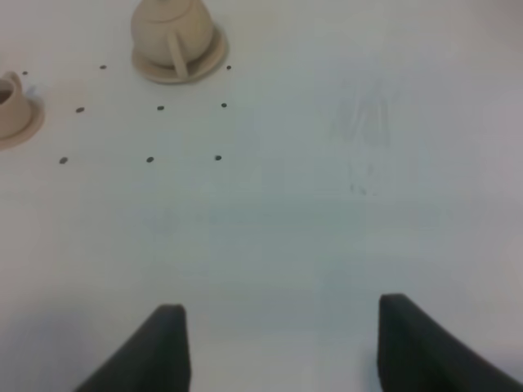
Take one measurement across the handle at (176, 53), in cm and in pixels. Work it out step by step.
Actual size ≈ 5.3 cm
Edges: (170, 33), (184, 78)
Apparent size = √((184 - 170)² + (78 - 33)²) = 47 px
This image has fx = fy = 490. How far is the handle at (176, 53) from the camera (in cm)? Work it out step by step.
Distance = focal length · actual size / apparent size = 490 · 5.3 / 47 = 55.3 cm
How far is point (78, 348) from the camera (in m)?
0.37
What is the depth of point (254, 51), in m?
0.59
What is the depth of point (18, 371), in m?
0.37
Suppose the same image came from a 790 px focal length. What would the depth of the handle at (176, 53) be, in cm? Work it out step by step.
Distance = focal length · actual size / apparent size = 790 · 5.3 / 47 = 89.1 cm
